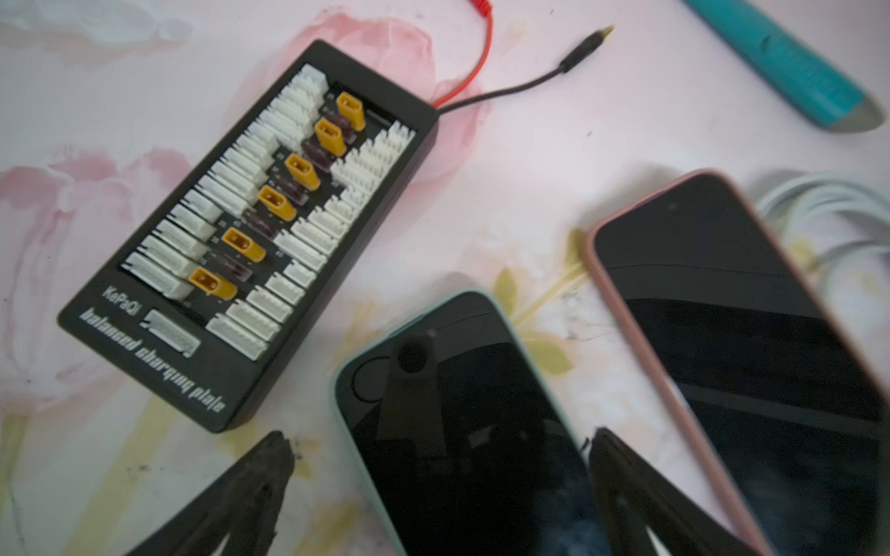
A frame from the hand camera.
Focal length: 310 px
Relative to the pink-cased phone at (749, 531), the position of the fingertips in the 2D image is higher.
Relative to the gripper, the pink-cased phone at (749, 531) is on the right.
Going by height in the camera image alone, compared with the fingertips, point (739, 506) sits lower.
